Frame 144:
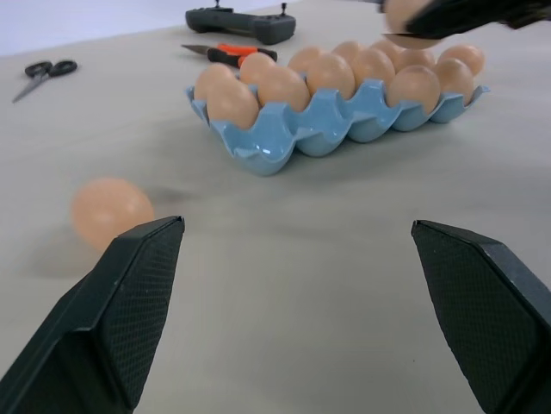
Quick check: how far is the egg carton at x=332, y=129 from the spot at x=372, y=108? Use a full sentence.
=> The vector from the egg carton at x=332, y=129 to the spot at x=372, y=108 has a length of 2 inches.
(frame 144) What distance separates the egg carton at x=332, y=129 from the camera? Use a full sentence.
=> Measured from the camera, the egg carton at x=332, y=129 is 10 inches away.
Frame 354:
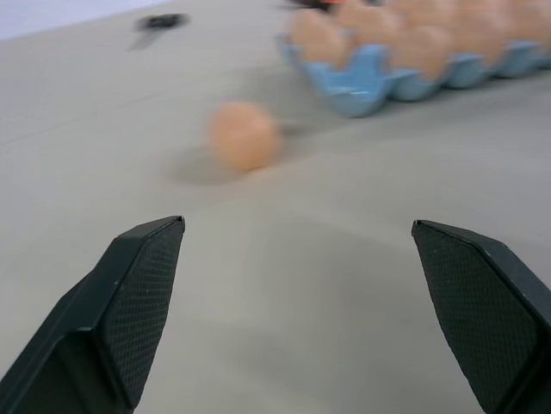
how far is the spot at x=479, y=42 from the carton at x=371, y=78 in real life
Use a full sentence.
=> The 3D distance between the carton at x=371, y=78 and the spot at x=479, y=42 comes to 3 inches.
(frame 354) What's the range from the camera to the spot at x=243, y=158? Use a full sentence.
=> From the lens, the spot at x=243, y=158 is about 9 inches away.
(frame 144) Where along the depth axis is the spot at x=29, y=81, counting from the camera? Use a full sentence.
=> Seen from the camera, the spot at x=29, y=81 lies at a depth of 17 inches.
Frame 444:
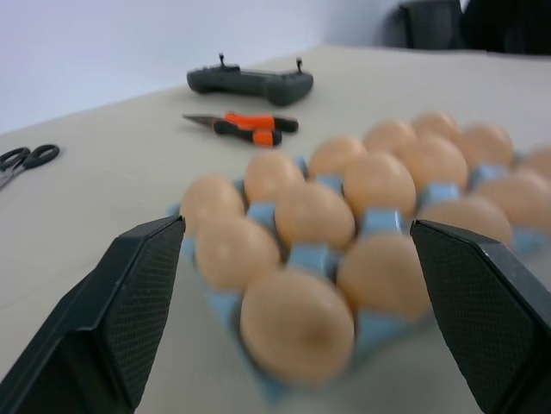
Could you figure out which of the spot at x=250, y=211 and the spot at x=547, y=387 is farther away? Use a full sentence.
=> Comparing the spot at x=547, y=387 and the spot at x=250, y=211, the more distant object is the spot at x=250, y=211.
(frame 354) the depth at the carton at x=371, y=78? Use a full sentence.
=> Looking through the camera, the carton at x=371, y=78 is about 10 inches away.
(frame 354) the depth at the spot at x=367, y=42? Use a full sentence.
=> As far as I can tell, the spot at x=367, y=42 is 10 inches from the camera.
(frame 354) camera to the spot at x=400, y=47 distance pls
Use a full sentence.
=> The spot at x=400, y=47 has a depth from the camera of 10 inches.
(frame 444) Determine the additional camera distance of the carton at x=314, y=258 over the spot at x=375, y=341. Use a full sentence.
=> With the spot at x=375, y=341 set to zero depth, the carton at x=314, y=258 sits at 1 inch.
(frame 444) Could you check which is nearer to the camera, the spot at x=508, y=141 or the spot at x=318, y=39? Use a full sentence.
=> Of the spot at x=508, y=141 and the spot at x=318, y=39, nearest the camera position is the spot at x=508, y=141.
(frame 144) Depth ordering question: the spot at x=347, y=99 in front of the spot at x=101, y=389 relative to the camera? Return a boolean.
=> false
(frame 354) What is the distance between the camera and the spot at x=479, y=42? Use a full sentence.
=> In camera coordinates, the spot at x=479, y=42 has a depth of 9 inches.
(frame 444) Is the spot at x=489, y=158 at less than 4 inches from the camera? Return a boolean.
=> false
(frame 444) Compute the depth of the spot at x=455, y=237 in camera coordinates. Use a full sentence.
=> The camera depth at the spot at x=455, y=237 is 3 inches.
